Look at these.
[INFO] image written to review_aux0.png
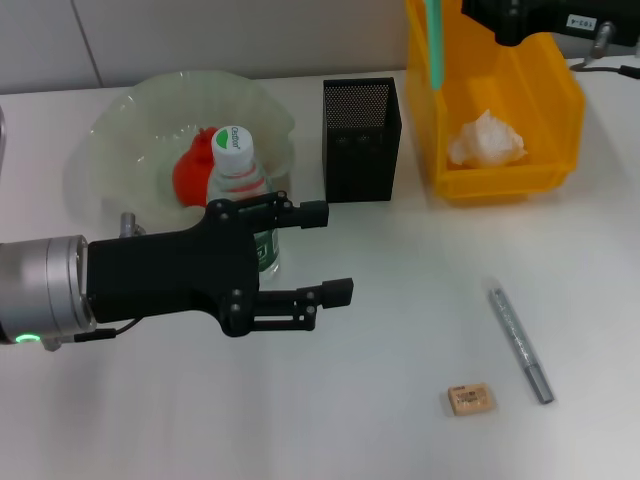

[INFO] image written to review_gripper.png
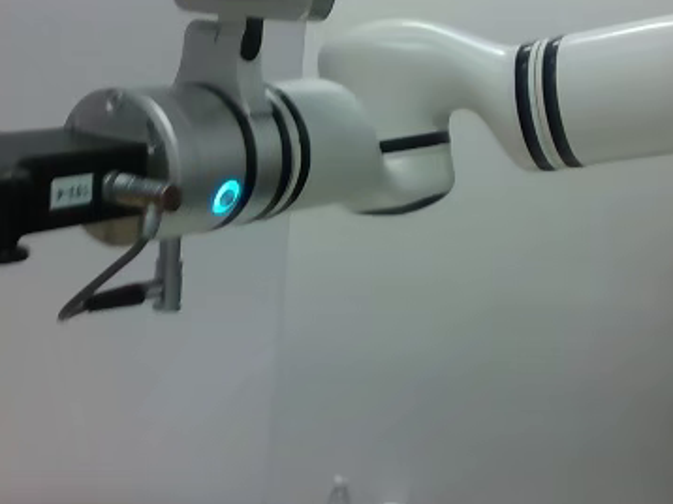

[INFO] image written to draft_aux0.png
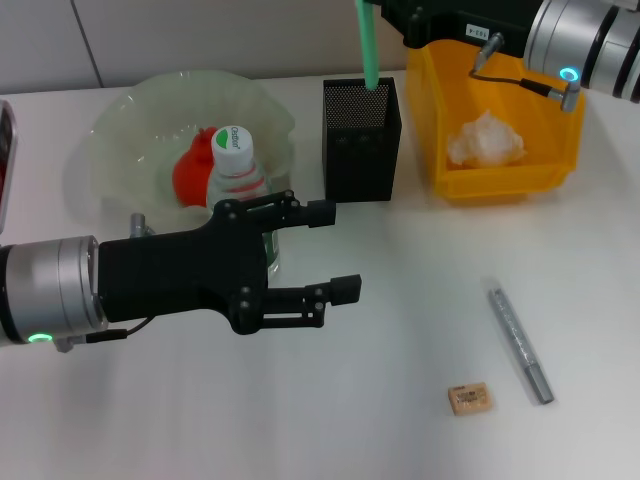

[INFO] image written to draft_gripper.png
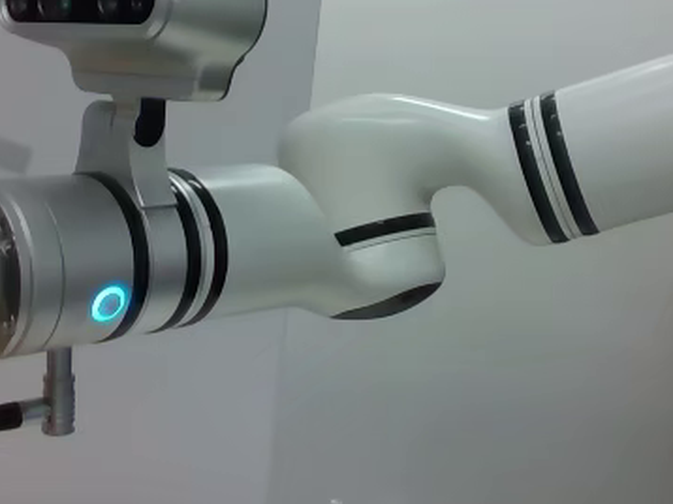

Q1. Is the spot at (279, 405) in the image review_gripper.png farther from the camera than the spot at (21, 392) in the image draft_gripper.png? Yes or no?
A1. Yes

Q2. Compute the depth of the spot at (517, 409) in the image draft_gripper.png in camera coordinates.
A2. 268 cm

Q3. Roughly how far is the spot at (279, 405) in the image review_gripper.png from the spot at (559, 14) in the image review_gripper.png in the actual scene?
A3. 107 cm

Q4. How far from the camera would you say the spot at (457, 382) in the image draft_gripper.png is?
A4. 267 cm

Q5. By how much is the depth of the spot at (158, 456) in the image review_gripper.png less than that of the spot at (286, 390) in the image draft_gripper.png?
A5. 188 cm

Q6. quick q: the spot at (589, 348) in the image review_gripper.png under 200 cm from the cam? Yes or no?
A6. No

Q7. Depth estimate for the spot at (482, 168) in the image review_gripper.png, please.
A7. 257 cm

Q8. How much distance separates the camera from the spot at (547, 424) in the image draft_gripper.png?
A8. 269 cm

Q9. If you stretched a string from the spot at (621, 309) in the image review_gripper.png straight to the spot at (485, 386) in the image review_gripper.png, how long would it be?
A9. 34 cm

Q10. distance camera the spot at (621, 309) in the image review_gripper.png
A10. 263 cm

